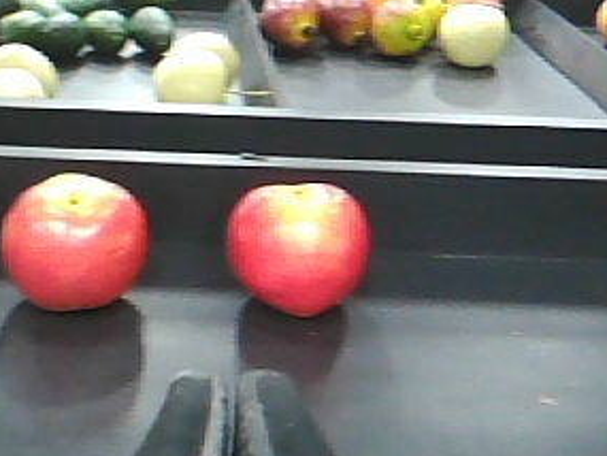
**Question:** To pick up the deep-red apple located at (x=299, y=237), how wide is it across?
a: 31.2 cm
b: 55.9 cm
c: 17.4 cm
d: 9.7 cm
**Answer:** d

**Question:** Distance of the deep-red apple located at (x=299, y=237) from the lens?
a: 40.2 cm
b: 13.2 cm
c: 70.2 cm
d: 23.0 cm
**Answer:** c

